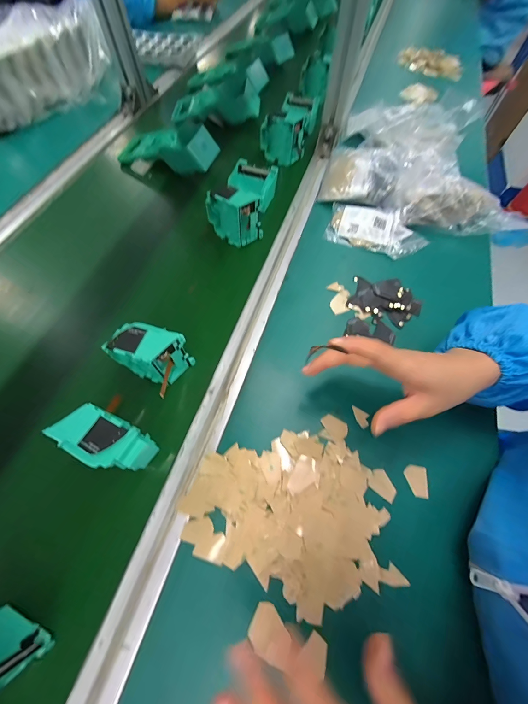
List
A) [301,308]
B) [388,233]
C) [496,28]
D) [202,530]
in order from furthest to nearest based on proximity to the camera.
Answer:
1. [496,28]
2. [388,233]
3. [301,308]
4. [202,530]

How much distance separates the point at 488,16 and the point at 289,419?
205.2 centimetres

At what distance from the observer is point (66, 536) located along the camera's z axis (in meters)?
0.363

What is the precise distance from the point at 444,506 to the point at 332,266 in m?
0.333

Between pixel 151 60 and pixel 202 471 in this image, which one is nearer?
pixel 202 471

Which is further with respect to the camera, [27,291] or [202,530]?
[27,291]

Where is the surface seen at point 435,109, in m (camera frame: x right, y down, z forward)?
(0.335, -0.475, 0.535)

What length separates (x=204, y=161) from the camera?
1.605 feet

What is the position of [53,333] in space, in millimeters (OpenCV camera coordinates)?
(-555, -48, 720)

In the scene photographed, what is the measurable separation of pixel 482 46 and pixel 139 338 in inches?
88.93

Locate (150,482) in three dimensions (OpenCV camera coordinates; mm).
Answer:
(-199, 229, 480)

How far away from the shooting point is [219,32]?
988 mm

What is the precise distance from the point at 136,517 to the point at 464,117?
94.0 cm

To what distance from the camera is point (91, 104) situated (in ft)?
1.959

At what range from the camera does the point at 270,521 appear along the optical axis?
0.266 m

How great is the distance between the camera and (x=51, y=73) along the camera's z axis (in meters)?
0.580

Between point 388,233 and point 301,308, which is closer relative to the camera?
point 301,308

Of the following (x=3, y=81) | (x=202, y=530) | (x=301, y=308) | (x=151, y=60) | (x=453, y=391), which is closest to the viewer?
(x=453, y=391)

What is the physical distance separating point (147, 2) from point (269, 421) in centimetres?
126.4

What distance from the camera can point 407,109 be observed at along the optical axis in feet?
1.782

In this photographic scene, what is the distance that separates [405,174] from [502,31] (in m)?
1.724

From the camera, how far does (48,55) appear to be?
56.2 centimetres

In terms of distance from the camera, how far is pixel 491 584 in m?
0.196
